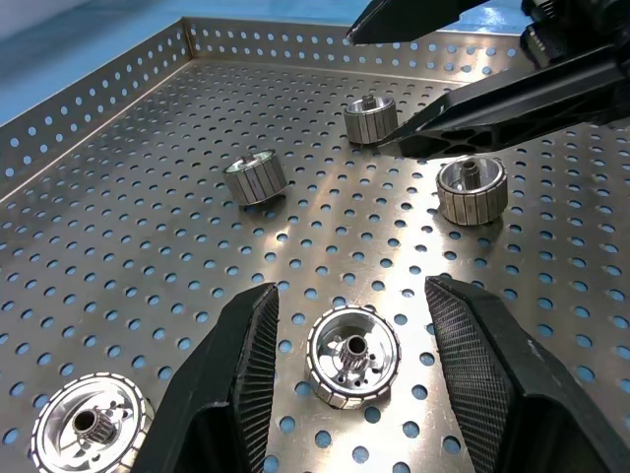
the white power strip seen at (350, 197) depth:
can't see any white power strip
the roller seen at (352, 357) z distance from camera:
15 cm
